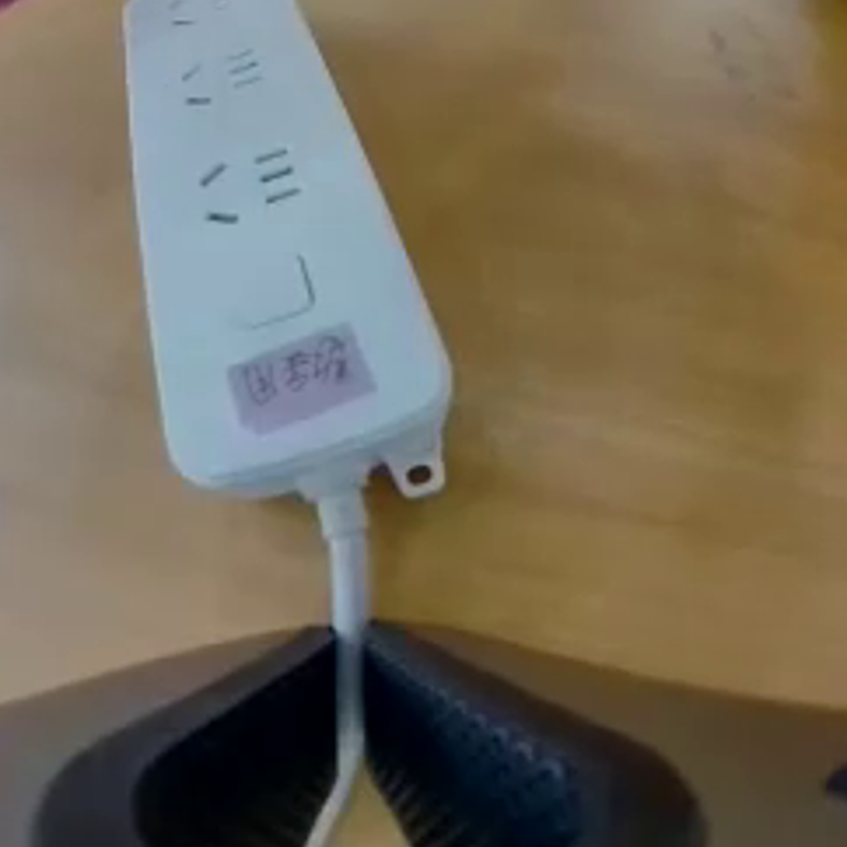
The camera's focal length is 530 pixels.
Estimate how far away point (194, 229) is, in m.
0.111
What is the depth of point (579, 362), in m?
0.115
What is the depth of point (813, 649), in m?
0.084
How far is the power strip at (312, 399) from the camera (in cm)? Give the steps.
True span ≈ 5.3 cm
Edges: (165, 447), (445, 357)
Span in pixels = √((445 − 165)² + (447 − 357)²) = 294 px
Depth = focal length × true span / span in pixels = 530 × 5.3 / 294 = 9.6 cm
